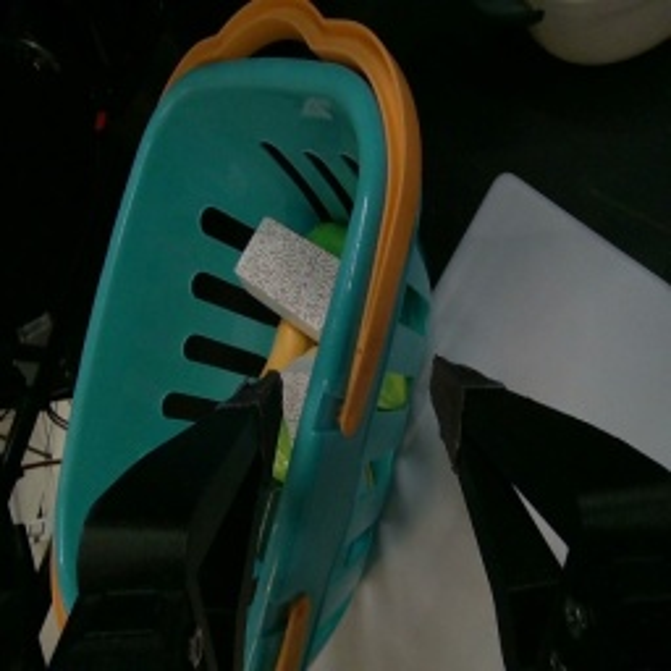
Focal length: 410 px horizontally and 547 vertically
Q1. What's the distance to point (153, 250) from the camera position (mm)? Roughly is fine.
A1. 232

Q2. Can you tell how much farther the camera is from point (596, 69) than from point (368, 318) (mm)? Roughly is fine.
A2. 87

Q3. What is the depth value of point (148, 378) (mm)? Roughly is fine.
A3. 249

